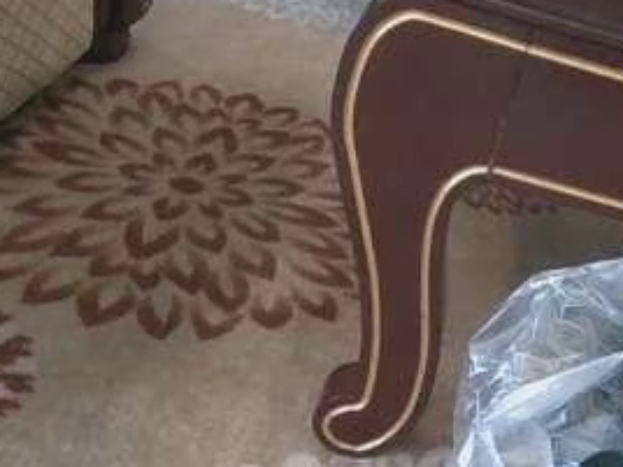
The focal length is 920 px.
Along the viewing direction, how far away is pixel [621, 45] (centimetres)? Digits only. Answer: 58.5
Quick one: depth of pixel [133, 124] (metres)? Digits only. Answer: 1.269
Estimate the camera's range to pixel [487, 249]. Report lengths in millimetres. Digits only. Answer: 1157
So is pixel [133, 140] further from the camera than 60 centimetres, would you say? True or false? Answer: true
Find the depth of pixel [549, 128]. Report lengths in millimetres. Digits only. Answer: 626
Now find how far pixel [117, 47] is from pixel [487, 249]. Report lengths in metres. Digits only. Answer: 0.601
